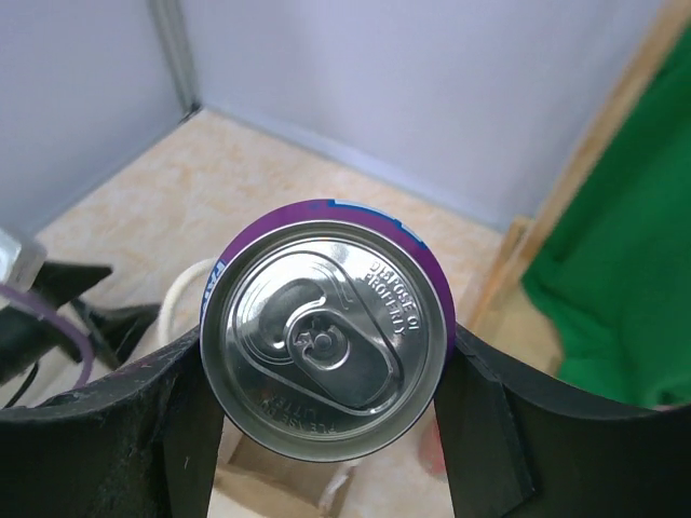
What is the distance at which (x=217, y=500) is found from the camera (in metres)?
0.428

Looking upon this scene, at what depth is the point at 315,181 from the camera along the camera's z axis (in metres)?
0.704

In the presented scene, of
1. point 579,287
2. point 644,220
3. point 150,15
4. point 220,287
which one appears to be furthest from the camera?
point 150,15

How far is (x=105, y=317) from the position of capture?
1.276ft

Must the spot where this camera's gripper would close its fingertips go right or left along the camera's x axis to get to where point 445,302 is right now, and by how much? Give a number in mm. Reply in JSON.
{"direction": "right", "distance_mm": 26}

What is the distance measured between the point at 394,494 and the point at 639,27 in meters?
0.542

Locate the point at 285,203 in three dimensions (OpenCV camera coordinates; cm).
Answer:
(-9.5, -9.4, 67.3)

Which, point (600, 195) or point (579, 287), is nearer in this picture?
point (600, 195)

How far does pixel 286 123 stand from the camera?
0.773 m

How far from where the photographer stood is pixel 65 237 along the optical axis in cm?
61.9

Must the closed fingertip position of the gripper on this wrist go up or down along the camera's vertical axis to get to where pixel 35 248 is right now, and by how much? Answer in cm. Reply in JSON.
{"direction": "up", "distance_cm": 3.2}

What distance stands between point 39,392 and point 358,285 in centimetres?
55.2

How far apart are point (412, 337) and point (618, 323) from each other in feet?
1.644

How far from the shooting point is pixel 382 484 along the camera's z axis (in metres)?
0.445

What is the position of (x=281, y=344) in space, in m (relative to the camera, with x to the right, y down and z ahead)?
(-0.014, 0.018, 0.091)

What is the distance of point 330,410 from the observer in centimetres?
9.2

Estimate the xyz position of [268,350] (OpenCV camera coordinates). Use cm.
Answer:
(-1.7, 1.9, 9.2)

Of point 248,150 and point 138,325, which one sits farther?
point 248,150

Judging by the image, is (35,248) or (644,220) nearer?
(35,248)

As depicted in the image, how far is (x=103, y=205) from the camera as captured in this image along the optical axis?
660 mm

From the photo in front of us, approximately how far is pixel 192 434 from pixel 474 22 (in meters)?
0.550

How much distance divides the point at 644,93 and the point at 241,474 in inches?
18.14

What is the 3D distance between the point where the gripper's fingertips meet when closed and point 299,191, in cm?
56.1

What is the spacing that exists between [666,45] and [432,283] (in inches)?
12.47

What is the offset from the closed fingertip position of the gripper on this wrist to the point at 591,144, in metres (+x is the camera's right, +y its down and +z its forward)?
(0.208, -0.119, 0.199)

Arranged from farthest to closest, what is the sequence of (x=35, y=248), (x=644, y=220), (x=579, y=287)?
1. (x=579, y=287)
2. (x=644, y=220)
3. (x=35, y=248)

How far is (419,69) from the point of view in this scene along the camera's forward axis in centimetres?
57.6
